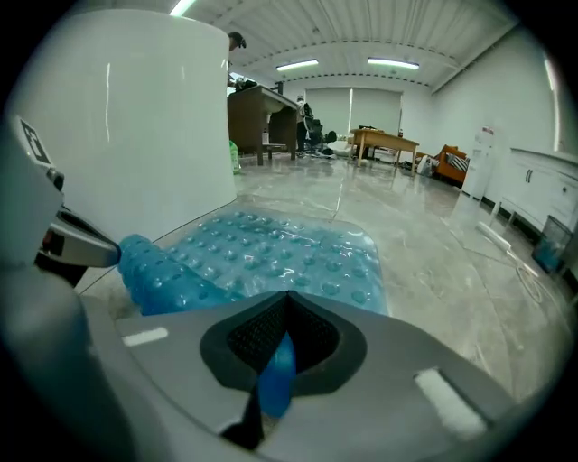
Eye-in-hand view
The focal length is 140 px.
What's the z-distance of the point at (270, 284) from the camera? Use cm. Roughly is fine.
18 cm
So how far away from us is the point at (274, 186) in this picture? Use cm. Roughly is fine.
62 cm
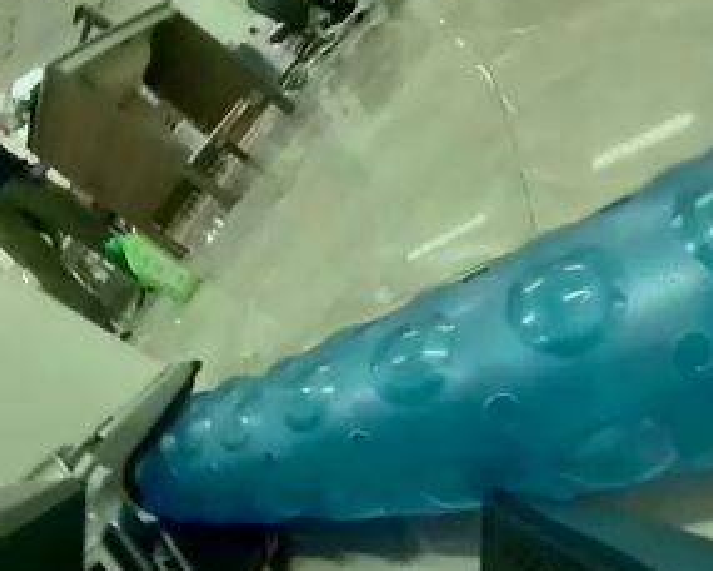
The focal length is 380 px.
What's the z-distance of the point at (88, 101) from the camera? Use cm. Roughly is fine.
94 cm
So how far away from us is the point at (173, 38) in this picture? Use cm. Roughly is fine.
138 cm
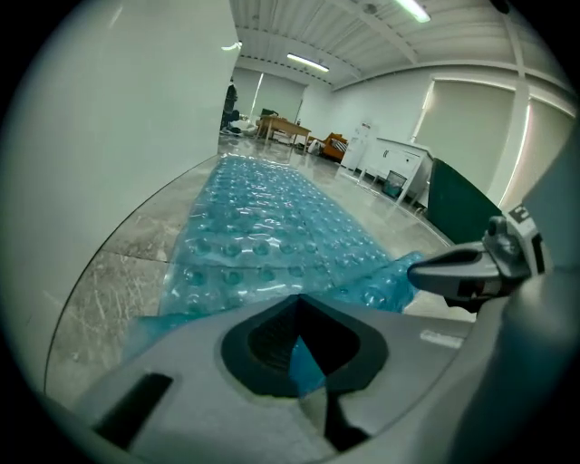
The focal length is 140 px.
What's the z-distance of the point at (271, 267) from the camera? Use cm. Roughly is fine.
18 cm
So how far away from us is the point at (318, 125) in this picture? Use cm. Roughly is fine.
435 cm
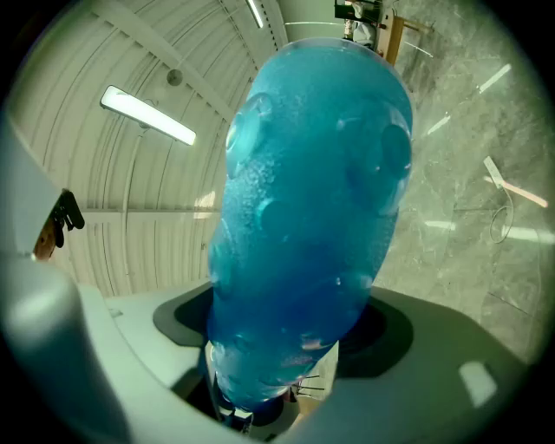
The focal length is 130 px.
What's the z-distance of the point at (206, 212) from the camera? Use cm. Roughly is fine.
227 cm
So how far away from us is the point at (160, 251) in this picture? Use cm. Roughly is fine.
161 cm
